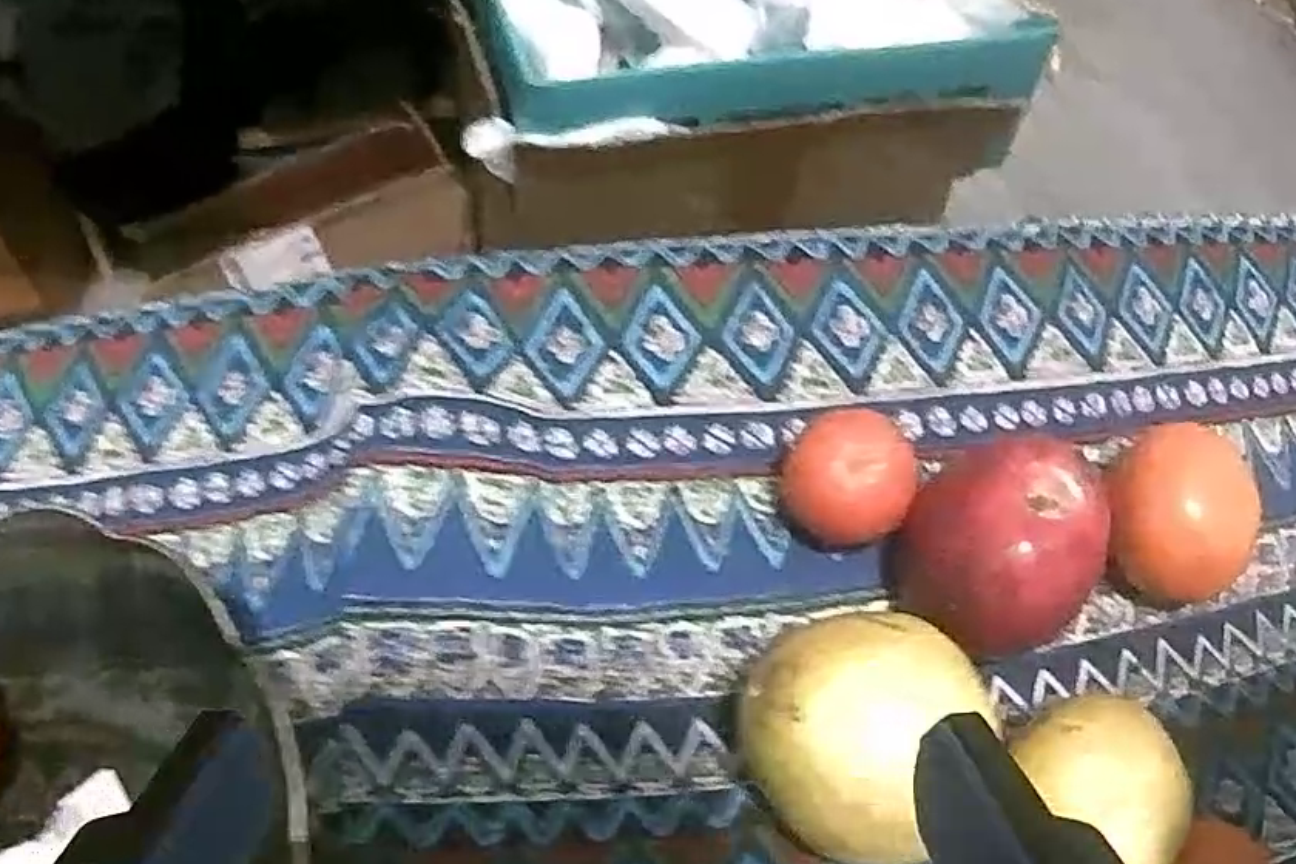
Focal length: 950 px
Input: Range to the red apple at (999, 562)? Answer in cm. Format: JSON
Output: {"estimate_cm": 26.4}
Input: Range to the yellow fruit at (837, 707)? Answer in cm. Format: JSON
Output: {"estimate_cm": 23.0}
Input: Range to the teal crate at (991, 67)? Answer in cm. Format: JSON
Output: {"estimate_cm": 51.7}
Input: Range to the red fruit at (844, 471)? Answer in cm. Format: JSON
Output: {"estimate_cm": 29.1}
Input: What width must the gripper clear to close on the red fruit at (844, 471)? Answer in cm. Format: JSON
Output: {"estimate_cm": 4.5}
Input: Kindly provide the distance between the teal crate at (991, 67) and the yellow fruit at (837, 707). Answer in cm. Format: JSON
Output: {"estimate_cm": 46.3}
